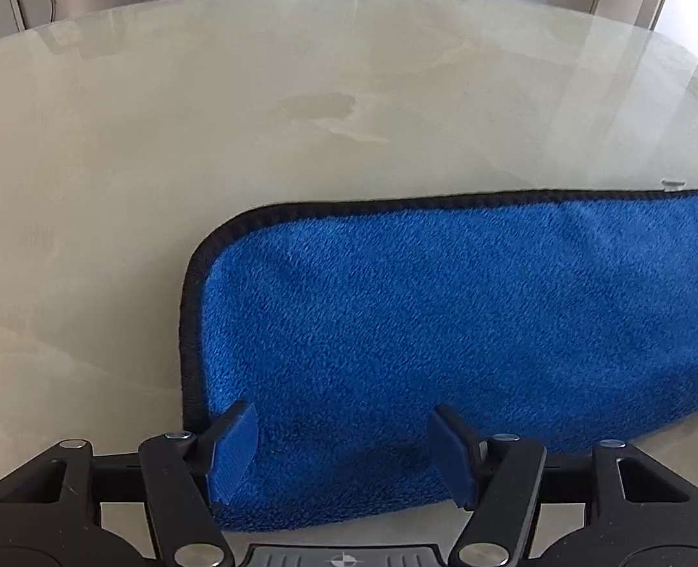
Prompt: Estimate how far from the lens point [513, 502] is.
Response: The camera is 7.3 centimetres from point [513, 502].

Prompt: Estimate how far from the lens point [74, 281] is.
Response: The camera is 20.7 centimetres from point [74, 281].

Prompt: Estimate how far from the lens point [247, 335] is.
Response: The camera is 18.5 centimetres from point [247, 335].

Prompt: Estimate how far from the lens point [278, 216] is.
Response: The camera is 22.3 centimetres from point [278, 216].

Prompt: Estimate how far from the lens point [569, 251] is.
Response: The camera is 22.9 centimetres from point [569, 251].

Prompt: Estimate how far from the lens point [81, 483] is.
Response: The camera is 7.4 centimetres from point [81, 483].

